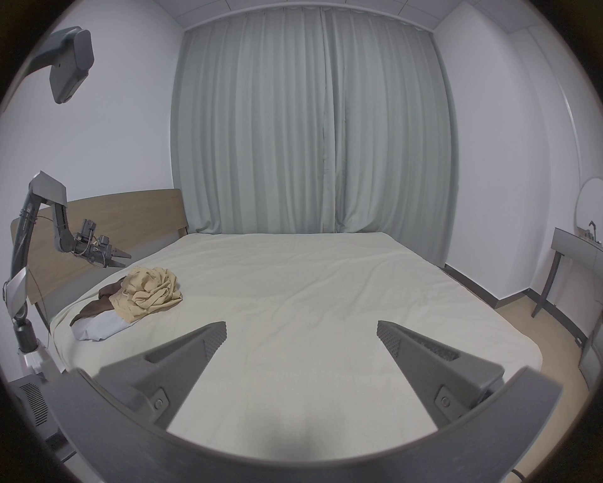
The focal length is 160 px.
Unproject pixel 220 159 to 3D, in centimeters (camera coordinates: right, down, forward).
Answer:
(-72.8, -73.6, 128.4)

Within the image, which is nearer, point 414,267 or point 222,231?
point 414,267

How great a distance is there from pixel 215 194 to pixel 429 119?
216.6 centimetres

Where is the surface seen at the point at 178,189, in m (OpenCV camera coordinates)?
(-1.200, -0.514, 1.322)

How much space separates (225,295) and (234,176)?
1.147 meters

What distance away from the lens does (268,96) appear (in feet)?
3.621

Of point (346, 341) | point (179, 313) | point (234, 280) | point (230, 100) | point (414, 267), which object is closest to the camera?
point (346, 341)

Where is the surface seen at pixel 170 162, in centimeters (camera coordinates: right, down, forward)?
(-130.2, -79.2, 124.9)

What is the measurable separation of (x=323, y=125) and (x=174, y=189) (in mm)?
1476

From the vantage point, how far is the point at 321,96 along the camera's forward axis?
109.4cm

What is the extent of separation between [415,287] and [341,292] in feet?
1.072

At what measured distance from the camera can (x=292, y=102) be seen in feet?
3.697

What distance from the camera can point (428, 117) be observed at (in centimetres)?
102.7

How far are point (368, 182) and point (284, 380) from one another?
4.681 feet

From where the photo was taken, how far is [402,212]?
1350 millimetres

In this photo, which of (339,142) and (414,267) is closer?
(414,267)

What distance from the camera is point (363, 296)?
56.1 cm

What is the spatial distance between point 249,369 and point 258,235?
1.205 m

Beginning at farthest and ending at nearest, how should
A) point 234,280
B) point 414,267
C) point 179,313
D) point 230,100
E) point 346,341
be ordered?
point 230,100, point 414,267, point 234,280, point 179,313, point 346,341

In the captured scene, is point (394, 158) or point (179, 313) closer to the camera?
point (179, 313)

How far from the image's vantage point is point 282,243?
119.5 centimetres

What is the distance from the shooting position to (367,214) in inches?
54.15

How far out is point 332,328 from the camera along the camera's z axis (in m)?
0.425
